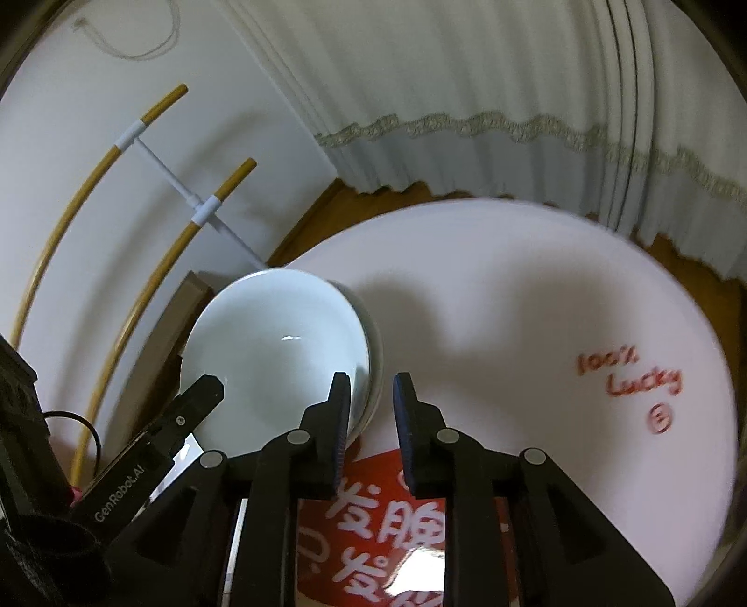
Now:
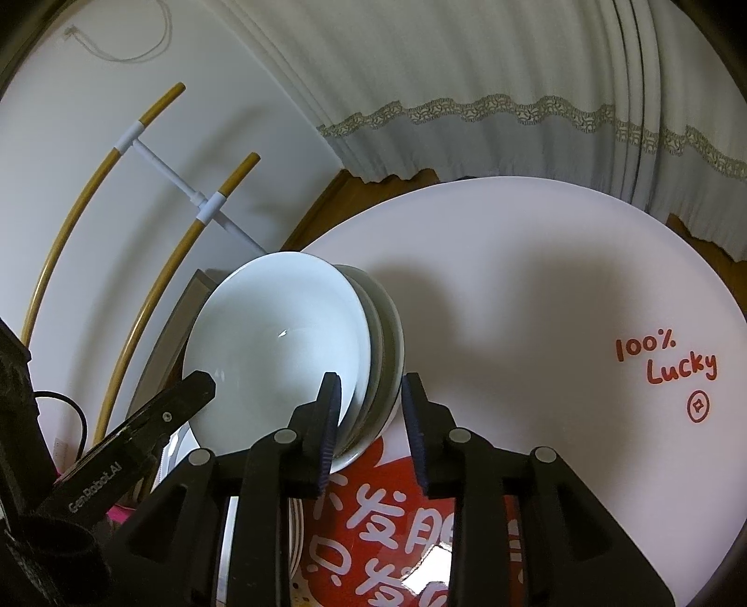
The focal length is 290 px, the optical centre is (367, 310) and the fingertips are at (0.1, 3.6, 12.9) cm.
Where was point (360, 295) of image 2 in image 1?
[355, 310]
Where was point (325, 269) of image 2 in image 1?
[321, 286]
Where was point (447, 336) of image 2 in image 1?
[430, 349]
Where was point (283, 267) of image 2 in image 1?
[281, 282]
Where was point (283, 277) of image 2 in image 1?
[281, 291]
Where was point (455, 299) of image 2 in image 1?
[439, 316]
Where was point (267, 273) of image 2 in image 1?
[265, 287]
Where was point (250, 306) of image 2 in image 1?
[248, 315]
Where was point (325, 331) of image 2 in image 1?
[320, 341]
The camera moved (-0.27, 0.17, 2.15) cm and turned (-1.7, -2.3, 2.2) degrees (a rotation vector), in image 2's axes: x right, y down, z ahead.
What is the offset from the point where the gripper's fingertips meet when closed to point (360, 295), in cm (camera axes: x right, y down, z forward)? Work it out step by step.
Match in image 1: (355, 310)
Lens distortion: small
Without the rotation = (355, 310) rotated by (1.7, 2.3, -2.2) degrees = (366, 302)
Parallax in y = 302 - 295 = 7 px, too small to triangulate
Estimated depth ≈ 13.3 cm
Right of the camera = (x - centre x) * depth / focal length = (360 - 367) * 13.3 / 290 = -0.3 cm
Down from the camera = (y - centre y) * depth / focal length = (295 - 310) * 13.3 / 290 = -0.7 cm
Offset = (right, down, depth) - fingertips = (-0.3, -0.7, 13.3) - (0.1, 3.6, 12.9) = (-0.4, -4.3, 0.4) cm
Is that point where the fingertips would close? no
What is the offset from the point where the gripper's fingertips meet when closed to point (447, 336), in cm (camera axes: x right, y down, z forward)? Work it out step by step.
Match in image 1: (430, 349)
Lens distortion: too large to triangulate
Estimated depth ≈ 18.3 cm
Right of the camera ≈ 5.2 cm
Down from the camera ≈ 1.7 cm
Offset = (right, down, depth) - fingertips = (5.2, 1.7, 18.3) - (0.1, 3.6, 12.9) = (5.1, -1.9, 5.4) cm
Is that point where the fingertips would close? no
